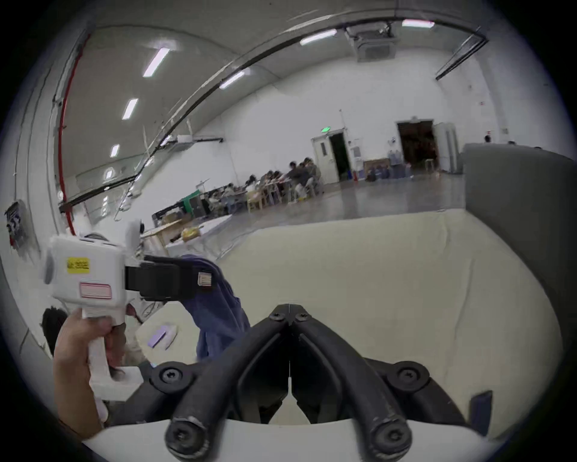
deeper of pixel <339, 303> and pixel <438, 224> = Pixel <438, 224>.
depth order pixel <283, 238> vs pixel <271, 271> - farther = Pixel <283, 238>.
dist pixel <294, 280> to pixel <271, 271> = 188 millimeters.
less depth (pixel <390, 360> vs pixel <404, 274>) = Pixel <390, 360>.
camera depth of pixel <294, 280> = 827 millimeters.
3D dist pixel <339, 303> to pixel <404, 274> = 318 millimeters.
pixel <283, 238> distance from pixel <438, 224> = 1176 millimeters.
